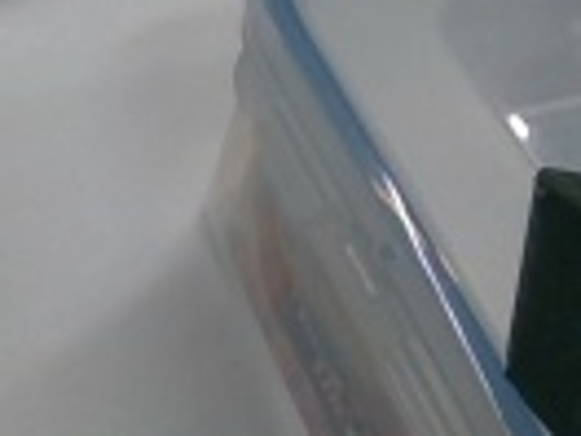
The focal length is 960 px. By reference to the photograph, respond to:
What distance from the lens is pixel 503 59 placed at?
16.2 cm

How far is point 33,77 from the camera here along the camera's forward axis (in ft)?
0.711

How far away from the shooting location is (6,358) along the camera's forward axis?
17.5 cm

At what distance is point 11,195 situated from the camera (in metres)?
0.196

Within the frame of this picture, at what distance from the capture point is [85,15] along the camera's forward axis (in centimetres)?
23.2

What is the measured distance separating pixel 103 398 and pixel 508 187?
3.23 inches

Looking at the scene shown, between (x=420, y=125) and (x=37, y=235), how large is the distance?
84mm

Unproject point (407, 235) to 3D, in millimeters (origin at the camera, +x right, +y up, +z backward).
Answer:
(16, -3, -138)

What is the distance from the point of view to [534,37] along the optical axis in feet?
0.540

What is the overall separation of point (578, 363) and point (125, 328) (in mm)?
105

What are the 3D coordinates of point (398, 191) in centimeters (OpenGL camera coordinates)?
(1.5, 0.4, -14.0)

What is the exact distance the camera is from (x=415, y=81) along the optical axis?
0.157 meters

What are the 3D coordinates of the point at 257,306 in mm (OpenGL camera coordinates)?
(-7, -18, -198)

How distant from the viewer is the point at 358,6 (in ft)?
0.528

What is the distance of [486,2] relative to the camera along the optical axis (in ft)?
0.545

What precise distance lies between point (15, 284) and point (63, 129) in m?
0.042

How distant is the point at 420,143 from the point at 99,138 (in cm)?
8.7
